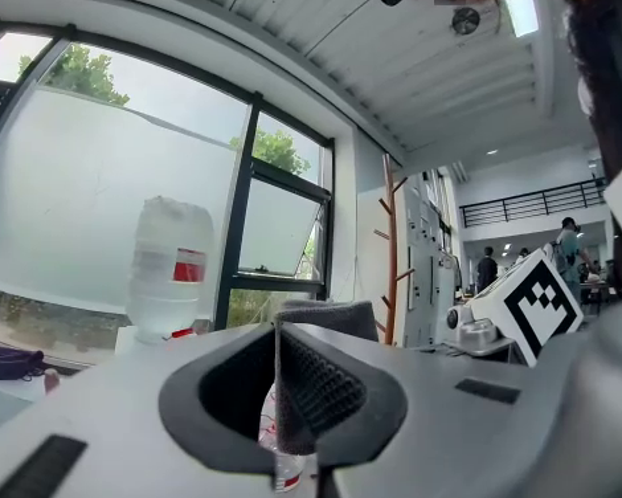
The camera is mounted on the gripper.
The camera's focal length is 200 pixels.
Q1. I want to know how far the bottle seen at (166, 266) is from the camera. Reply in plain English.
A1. That's 48.9 centimeters.

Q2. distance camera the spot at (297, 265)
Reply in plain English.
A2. Estimated at 166.6 centimeters.

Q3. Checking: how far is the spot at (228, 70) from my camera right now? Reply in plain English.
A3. Around 107.2 centimeters.

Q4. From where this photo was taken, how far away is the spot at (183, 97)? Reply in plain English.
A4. Depth: 99.1 centimeters.

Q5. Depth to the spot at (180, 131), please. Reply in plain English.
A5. I'd estimate 100.3 centimeters.

